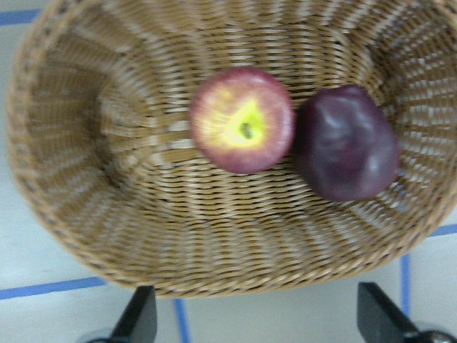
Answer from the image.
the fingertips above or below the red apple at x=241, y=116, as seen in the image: below
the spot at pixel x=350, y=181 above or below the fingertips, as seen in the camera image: above
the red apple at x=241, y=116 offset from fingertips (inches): left 0.2 / up 3.4 / forward 2.7
